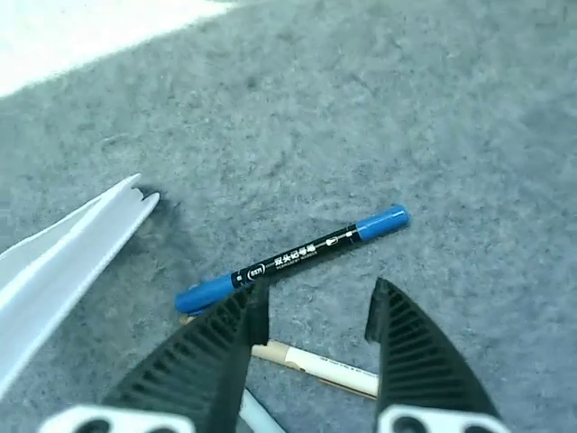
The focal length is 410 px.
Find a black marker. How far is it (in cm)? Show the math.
Location: (293, 257)
Edges: (176, 308), (406, 211)
Apparent size = √((406 − 176)² + (308 − 211)²) = 250 px
Real size ≈ 14.1 cm
Distance = focal length × real size ÷ apparent size = 410 × 14.1 ÷ 250 = 23.1 cm
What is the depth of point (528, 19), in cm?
18.9
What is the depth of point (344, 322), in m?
0.218
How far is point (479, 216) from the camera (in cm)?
19.8
